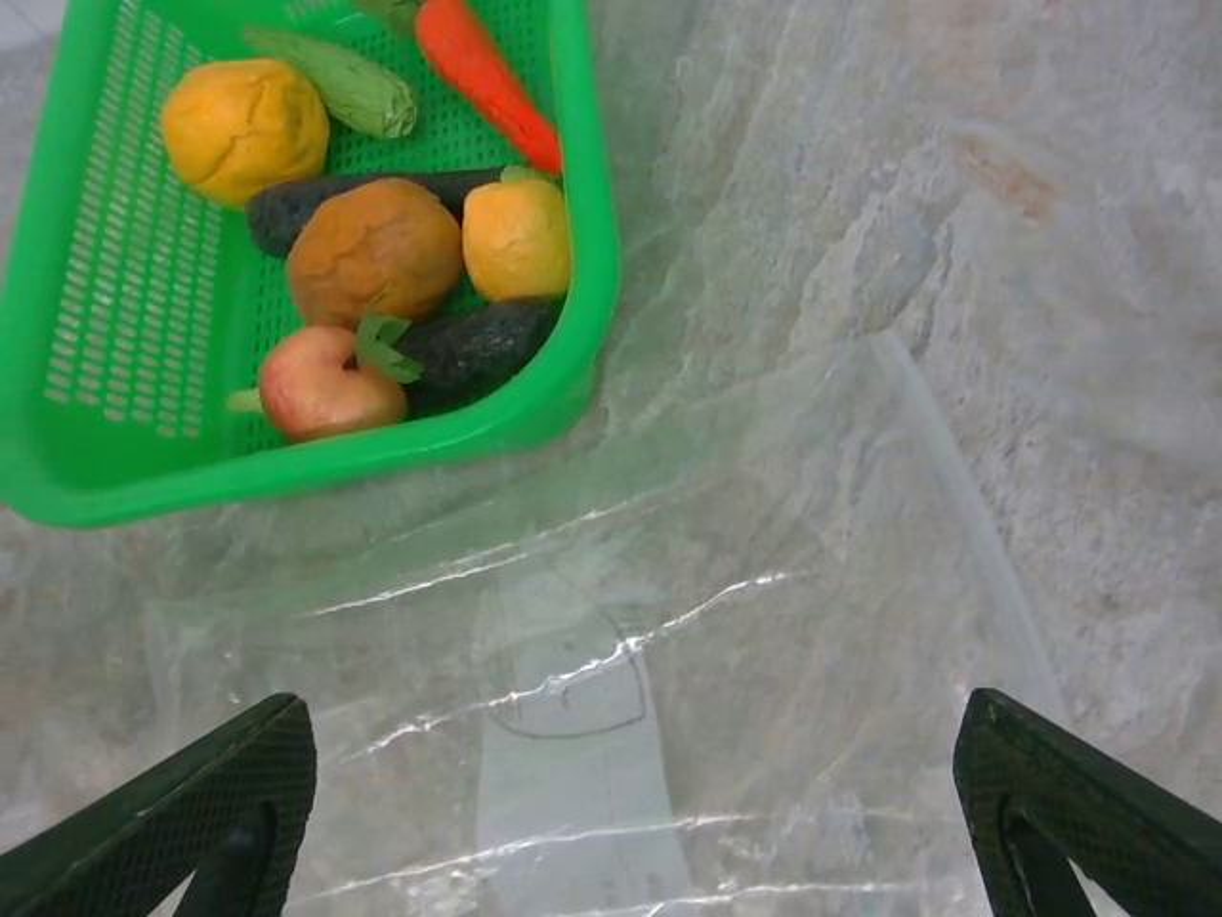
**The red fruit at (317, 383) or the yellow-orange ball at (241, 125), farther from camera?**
The yellow-orange ball.

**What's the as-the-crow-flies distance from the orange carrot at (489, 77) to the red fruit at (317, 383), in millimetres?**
186 millimetres.

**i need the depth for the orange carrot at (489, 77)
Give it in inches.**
14.4 inches.

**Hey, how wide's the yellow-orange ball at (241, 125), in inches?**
3.2 inches.

